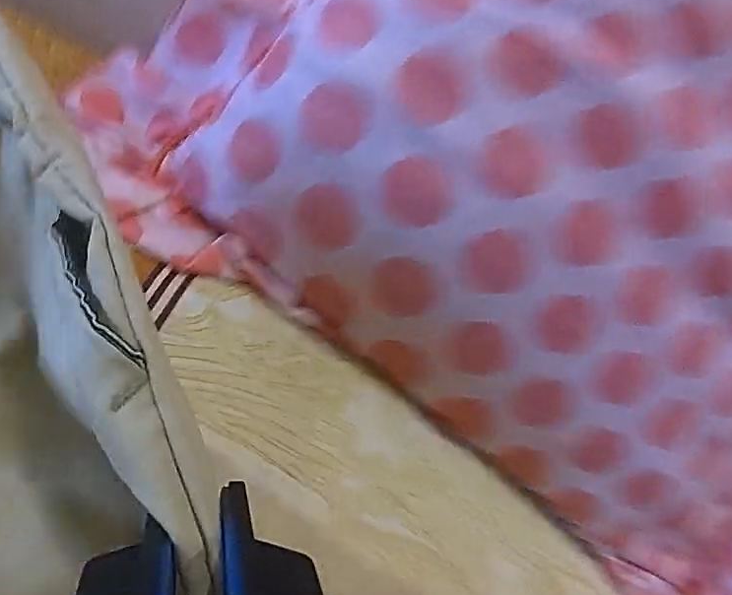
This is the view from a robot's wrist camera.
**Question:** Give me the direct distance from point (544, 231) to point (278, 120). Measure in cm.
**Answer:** Straight line: 12.8 centimeters.

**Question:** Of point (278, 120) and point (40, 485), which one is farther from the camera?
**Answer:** That would be point (278, 120).

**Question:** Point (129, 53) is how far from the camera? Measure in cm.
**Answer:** Approximately 30.0 centimeters.

